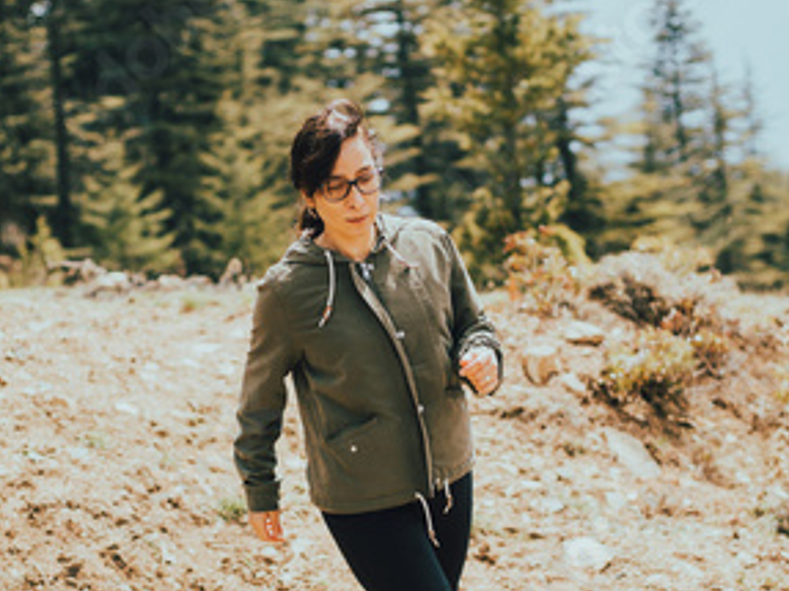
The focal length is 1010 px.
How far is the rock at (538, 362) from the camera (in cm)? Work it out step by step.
Edges: (541, 343), (541, 385)
Physical size ≈ 28.4 cm
Size in pixels = 385 − 343 = 42 px
Depth = focal length × physical size / size in pixels = 1010 × 28.4 / 42 = 683.0 cm
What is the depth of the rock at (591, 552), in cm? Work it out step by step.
Edges: (563, 550), (613, 557)
Physical size ≈ 25.3 cm
Size in pixels = √((613 − 563)² + (557 − 550)²) = 50 px
Depth = focal length × physical size / size in pixels = 1010 × 25.3 / 50 = 511.1 cm
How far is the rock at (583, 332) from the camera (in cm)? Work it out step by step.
Edges: (563, 330), (604, 334)
Physical size ≈ 30.0 cm
Size in pixels = √((604 − 563)² + (334 − 330)²) = 41 px
Depth = focal length × physical size / size in pixels = 1010 × 30.0 / 41 = 739.0 cm
